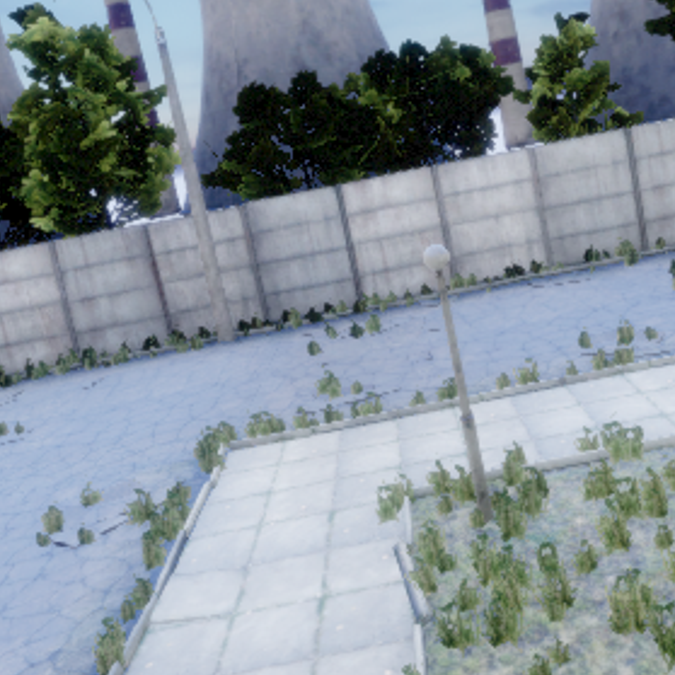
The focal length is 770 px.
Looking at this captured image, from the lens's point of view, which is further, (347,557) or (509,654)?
(347,557)

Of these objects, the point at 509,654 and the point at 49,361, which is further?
the point at 49,361

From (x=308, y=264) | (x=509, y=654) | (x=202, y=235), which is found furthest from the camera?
(x=308, y=264)

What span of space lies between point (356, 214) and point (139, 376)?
7.57 metres

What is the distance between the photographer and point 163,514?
11.4 meters

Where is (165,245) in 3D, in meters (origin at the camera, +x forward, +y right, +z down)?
(23.13, -5.03, -2.88)

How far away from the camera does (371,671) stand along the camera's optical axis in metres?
7.84

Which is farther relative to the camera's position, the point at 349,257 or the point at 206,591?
the point at 349,257

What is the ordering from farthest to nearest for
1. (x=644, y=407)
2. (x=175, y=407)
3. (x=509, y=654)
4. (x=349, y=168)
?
(x=349, y=168) > (x=175, y=407) > (x=644, y=407) > (x=509, y=654)

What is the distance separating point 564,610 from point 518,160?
1664cm

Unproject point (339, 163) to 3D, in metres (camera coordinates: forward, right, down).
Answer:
(26.36, 0.12, -6.19)

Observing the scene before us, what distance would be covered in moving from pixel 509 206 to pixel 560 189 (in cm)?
158

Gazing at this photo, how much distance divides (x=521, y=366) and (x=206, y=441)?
6034 mm

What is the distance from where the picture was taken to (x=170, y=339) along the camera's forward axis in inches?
929

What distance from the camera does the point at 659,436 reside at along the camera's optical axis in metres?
10.6

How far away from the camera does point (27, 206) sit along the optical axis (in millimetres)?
26025

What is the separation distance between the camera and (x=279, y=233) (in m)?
23.1

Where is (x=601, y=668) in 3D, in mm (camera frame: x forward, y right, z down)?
(7117, 2308, 2786)

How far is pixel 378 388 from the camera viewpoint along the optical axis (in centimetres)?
1569

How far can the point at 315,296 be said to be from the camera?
23.5 m

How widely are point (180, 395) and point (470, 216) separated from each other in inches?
391

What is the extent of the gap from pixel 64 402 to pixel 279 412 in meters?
7.10

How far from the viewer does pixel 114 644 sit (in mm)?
8806
